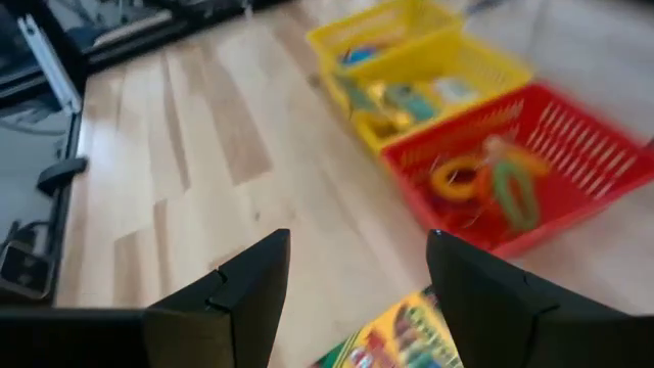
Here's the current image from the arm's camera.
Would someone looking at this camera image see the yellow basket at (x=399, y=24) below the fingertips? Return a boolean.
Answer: false
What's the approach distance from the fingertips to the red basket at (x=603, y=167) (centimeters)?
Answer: 14.0 centimeters
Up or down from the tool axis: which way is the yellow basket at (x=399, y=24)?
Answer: up
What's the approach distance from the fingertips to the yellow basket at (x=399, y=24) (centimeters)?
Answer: 38.7 centimeters
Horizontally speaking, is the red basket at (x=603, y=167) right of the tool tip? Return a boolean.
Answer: true
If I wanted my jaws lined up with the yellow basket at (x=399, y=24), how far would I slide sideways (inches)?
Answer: right by 3.3 inches
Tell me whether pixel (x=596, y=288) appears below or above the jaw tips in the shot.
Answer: below
